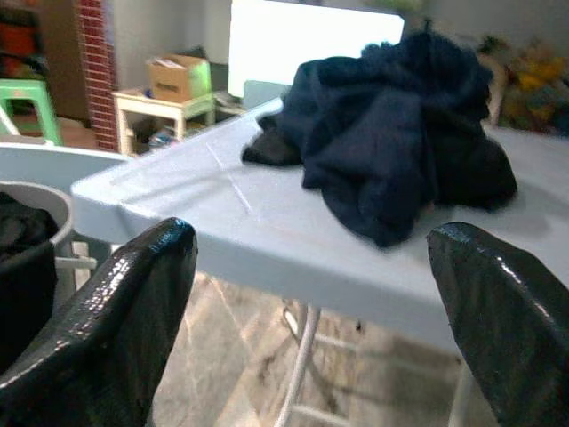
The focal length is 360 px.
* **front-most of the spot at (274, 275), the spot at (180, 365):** spot at (274, 275)
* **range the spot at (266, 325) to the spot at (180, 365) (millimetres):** 288
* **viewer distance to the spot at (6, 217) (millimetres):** 594
